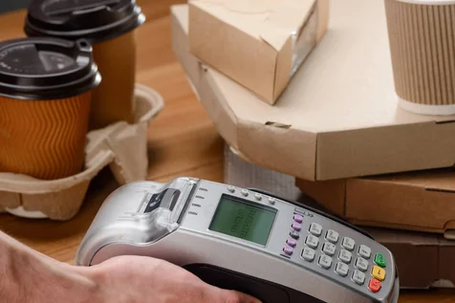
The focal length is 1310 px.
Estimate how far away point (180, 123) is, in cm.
123.6
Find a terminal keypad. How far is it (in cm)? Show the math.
Location: (340, 254)
Edges: (292, 229), (383, 279)
Size in the image = sqrt((383 - 292)**2 + (279 - 229)**2) = 104 px
Actual size ~ 6.6 cm
Depth = focal length * actual size / size in the image = 1310 * 6.6 / 104 = 83.1 cm
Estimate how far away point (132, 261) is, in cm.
81.1
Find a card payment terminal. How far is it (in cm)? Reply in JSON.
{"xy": [259, 258], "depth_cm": 81.0}
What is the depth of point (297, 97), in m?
0.987
